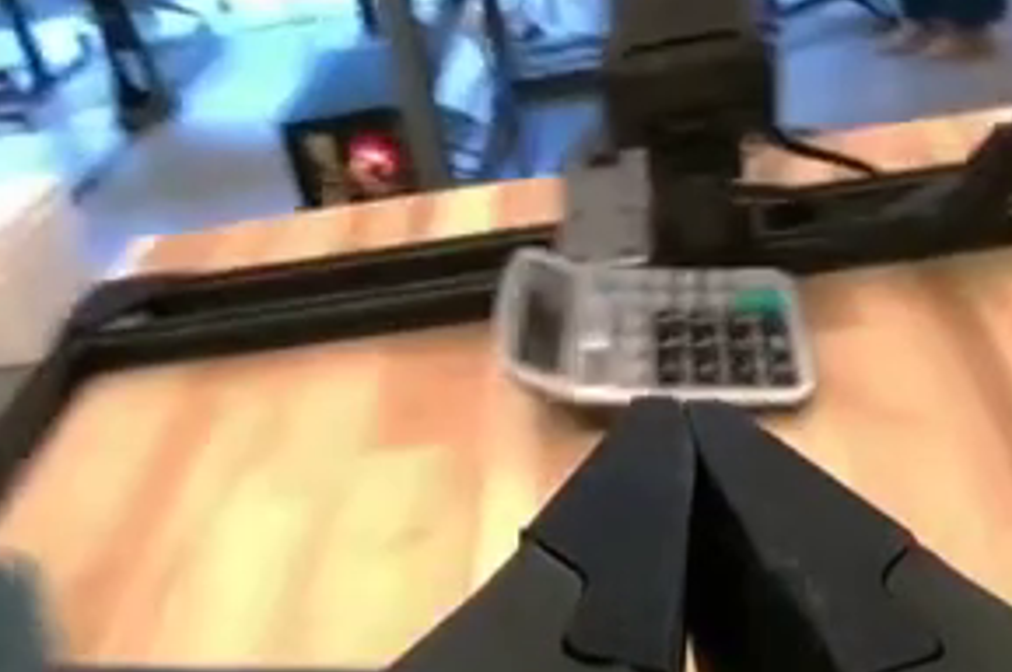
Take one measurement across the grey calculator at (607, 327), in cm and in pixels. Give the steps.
Actual span ~ 15.0 cm
Edge pixels: (495, 326), (803, 331)
Span in pixels = sqrt((803 - 495)**2 + (331 - 326)**2) = 308 px
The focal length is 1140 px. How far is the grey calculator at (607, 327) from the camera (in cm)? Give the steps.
Distance = focal length * actual span / span in pixels = 1140 * 15.0 / 308 = 55.5 cm
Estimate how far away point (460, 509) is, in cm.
49.6
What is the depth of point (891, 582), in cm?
6.8
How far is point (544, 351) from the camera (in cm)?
53.9
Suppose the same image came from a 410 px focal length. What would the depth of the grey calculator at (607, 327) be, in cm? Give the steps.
Distance = focal length * actual span / span in pixels = 410 * 15.0 / 308 = 20.0 cm
